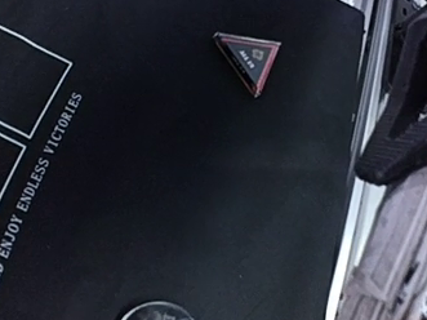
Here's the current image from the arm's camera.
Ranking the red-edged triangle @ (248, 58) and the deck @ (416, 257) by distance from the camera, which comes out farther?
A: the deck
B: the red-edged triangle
B

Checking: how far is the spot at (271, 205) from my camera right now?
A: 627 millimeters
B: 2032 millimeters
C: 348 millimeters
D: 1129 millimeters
C

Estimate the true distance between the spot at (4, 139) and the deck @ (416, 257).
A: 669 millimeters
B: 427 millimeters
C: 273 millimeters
C

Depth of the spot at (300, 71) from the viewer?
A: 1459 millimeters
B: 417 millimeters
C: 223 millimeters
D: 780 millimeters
B

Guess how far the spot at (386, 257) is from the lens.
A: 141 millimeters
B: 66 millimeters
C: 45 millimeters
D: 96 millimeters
D

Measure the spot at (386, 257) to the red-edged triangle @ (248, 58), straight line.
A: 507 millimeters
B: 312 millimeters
B

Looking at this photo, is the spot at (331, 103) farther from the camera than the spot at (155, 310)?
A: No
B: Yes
B

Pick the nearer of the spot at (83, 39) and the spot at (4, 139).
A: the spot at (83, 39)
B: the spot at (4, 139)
B

